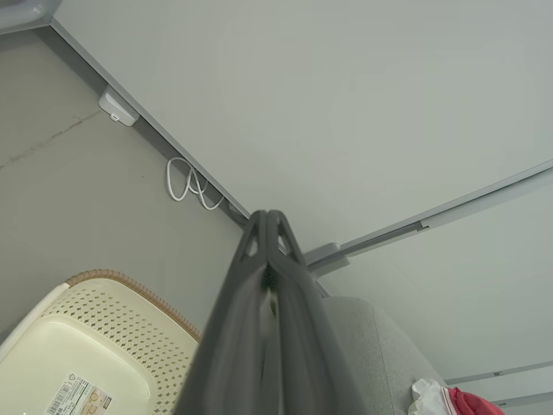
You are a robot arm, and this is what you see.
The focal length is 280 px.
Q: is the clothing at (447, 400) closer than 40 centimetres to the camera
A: Nope.
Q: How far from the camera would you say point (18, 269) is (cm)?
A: 41.6 centimetres.
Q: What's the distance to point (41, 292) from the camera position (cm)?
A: 42.8 centimetres.
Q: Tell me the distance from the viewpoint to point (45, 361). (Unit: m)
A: 0.389 metres.
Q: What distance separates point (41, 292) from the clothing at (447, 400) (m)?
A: 0.736 metres.
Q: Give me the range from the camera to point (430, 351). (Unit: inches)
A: 50.5 inches.
